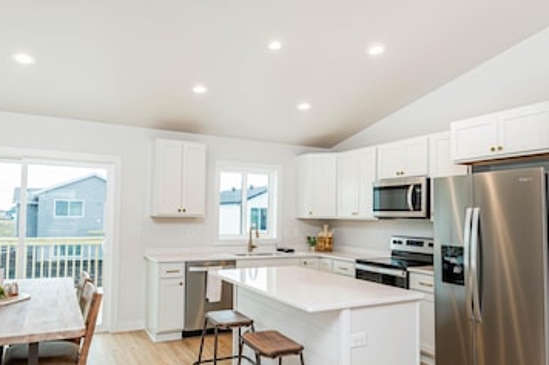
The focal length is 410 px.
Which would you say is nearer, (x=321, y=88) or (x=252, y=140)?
(x=321, y=88)

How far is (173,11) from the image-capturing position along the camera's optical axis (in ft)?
9.95

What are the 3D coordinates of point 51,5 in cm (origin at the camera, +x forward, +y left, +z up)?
(282, 155, 122)

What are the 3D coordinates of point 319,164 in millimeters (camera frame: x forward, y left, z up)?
(5607, -596, 233)

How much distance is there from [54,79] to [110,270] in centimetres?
216

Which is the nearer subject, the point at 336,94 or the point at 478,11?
the point at 478,11

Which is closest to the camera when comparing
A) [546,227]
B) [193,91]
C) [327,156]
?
[546,227]

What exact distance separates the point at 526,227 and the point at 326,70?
2.19m

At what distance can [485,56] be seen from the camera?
4.06 meters

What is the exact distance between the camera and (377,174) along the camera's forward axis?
15.9 feet

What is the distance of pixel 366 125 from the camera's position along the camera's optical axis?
18.0 feet

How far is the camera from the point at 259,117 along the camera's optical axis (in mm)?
4944

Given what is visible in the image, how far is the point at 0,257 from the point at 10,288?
1.86 meters

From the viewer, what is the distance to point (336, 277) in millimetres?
3138

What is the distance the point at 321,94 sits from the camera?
4.54m

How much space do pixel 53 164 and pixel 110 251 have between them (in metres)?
1.18

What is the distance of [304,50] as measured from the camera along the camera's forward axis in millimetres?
3682

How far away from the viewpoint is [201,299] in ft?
14.8

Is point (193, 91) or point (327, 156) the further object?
point (327, 156)

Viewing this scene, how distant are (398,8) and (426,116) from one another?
5.90 ft

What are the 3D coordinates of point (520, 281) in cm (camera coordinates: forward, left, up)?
(290, -170, -70)

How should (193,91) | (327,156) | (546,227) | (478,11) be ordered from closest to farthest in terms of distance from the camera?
(546,227) → (478,11) → (193,91) → (327,156)

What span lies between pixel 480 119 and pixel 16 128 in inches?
179
